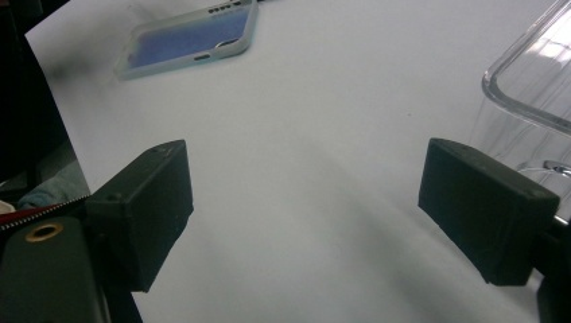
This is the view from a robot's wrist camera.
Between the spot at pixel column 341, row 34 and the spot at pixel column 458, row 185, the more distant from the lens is the spot at pixel column 341, row 34.
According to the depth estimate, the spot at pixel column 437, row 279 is 125 mm from the camera.
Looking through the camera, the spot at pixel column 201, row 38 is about 285 mm away.
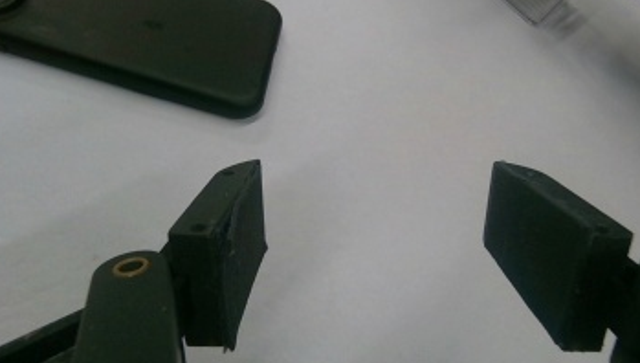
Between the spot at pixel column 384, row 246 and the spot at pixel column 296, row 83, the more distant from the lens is the spot at pixel column 296, row 83.
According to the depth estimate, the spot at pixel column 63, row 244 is 136 mm from the camera.
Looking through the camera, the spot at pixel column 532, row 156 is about 241 mm away.
